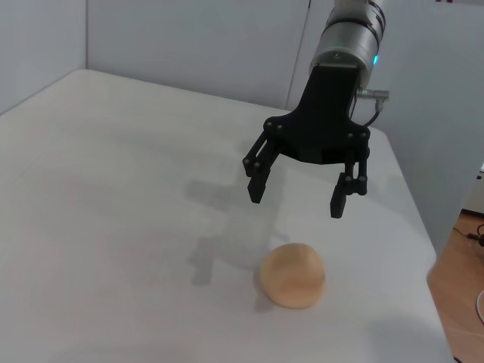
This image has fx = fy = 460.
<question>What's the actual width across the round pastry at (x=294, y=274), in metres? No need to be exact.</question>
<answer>0.06 m</answer>
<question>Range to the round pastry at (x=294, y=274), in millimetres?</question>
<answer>433 mm</answer>
